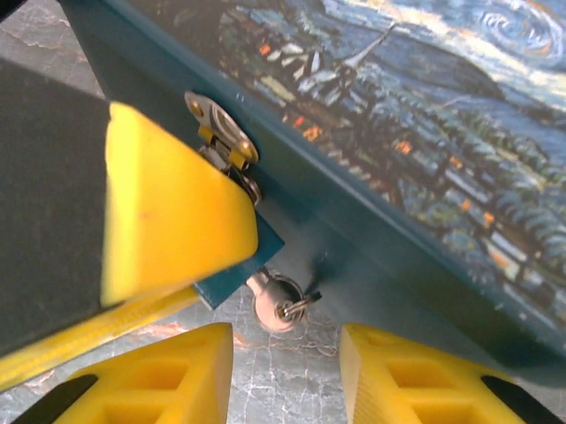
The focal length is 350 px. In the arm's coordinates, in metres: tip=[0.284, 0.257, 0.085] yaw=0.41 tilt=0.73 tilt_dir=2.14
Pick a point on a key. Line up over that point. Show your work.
Key: pixel (276, 305)
Where the gripper would land: (309, 324)
Error right in the picture ≈ -0.003 m
Error up in the picture ≈ 0.009 m
Picture right, in the arm's axes = (cos(yaw), sin(yaw)) = (cos(0.41), sin(0.41)) = (0.917, 0.399)
Picture up, in the arm's axes = (-sin(yaw), cos(yaw)) = (-0.399, 0.917)
Move = error right × picture right + error up × picture up = -0.003 × (0.917, 0.399) + 0.009 × (-0.399, 0.917) = (-0.006, 0.007) m
Target = tip + move = (0.284, 0.257) + (-0.006, 0.007) = (0.278, 0.264) m
Length of the move = √((-0.006)² + 0.007²) = 0.009 m
Lined up already (within 0.02 m)? 0.009 < 0.02, so yes
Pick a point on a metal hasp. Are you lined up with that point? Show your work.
Metal hasp: pixel (217, 128)
Where the gripper would land: (309, 324)
Error right in the picture ≈ -0.013 m
Error up in the picture ≈ 0.050 m
Picture right, in the arm's axes = (cos(yaw), sin(yaw)) = (cos(0.41), sin(0.41)) = (0.917, 0.399)
Picture up, in the arm's axes = (-sin(yaw), cos(yaw)) = (-0.399, 0.917)
Move = error right × picture right + error up × picture up = -0.013 × (0.917, 0.399) + 0.050 × (-0.399, 0.917) = (-0.032, 0.041) m
Target = tip + move = (0.284, 0.257) + (-0.032, 0.041) = (0.252, 0.298) m
Length of the move = √((-0.032)² + 0.041²) = 0.052 m
Lined up (within 0.02 m)? 0.052 ≥ 0.02, so no
